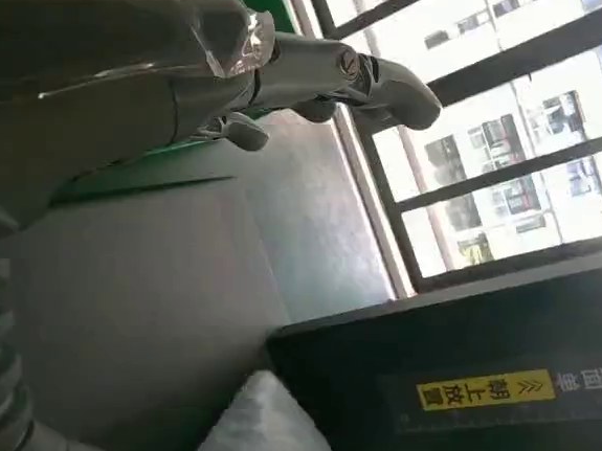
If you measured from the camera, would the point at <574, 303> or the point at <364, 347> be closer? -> The point at <574, 303>
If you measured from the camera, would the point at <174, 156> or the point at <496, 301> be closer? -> The point at <496, 301>
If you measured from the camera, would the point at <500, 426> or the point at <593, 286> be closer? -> The point at <593, 286>
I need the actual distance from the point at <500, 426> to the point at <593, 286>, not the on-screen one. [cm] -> Around 12.0 cm
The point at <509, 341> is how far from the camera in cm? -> Around 29.3 cm
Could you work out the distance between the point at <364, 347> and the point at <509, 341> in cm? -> Around 10.7 cm
